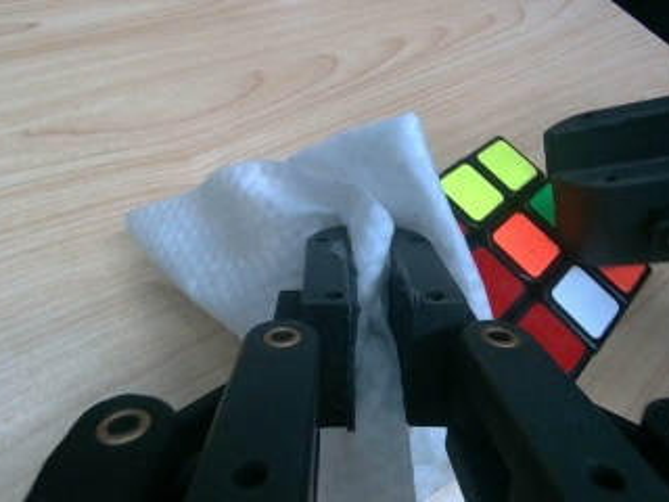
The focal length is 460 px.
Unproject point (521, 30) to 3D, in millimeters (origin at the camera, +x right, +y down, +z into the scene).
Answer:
(120, -142, 294)

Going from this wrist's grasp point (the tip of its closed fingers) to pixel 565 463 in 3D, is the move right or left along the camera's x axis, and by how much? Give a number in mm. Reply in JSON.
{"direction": "right", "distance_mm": 18}

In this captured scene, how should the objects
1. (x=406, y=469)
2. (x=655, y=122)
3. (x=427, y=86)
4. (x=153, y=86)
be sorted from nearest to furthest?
(x=406, y=469) → (x=655, y=122) → (x=153, y=86) → (x=427, y=86)

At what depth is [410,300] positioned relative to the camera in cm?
7.5

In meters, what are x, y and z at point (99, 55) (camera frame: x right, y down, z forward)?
(-0.098, -0.081, 0.185)

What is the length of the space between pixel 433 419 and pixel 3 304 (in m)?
0.123

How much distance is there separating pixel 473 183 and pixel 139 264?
0.104 meters

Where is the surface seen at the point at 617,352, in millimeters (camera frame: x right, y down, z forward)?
(109, 39, 177)

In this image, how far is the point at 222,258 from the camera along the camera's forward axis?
104mm

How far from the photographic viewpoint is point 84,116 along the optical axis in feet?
0.548

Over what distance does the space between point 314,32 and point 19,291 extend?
7.13 inches

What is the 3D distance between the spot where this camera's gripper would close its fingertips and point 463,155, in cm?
12.4

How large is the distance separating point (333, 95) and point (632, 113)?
0.415 ft

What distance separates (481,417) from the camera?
0.202ft

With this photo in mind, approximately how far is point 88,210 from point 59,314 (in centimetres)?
3.7

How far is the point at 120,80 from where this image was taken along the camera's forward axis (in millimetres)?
181

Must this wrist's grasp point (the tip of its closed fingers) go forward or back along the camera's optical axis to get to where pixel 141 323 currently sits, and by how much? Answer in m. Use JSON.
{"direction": "forward", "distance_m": 0.020}

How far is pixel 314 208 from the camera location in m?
0.093

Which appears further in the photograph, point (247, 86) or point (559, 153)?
point (247, 86)

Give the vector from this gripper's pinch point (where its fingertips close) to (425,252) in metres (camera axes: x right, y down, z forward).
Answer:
(0.010, -0.007, -0.029)

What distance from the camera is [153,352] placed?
0.130 m

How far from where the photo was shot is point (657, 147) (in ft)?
0.392

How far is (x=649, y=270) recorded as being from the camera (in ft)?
0.382

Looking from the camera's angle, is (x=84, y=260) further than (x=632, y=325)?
No

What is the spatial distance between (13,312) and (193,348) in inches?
2.01

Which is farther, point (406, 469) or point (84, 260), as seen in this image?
point (84, 260)

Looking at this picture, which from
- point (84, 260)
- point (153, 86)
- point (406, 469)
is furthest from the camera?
point (153, 86)
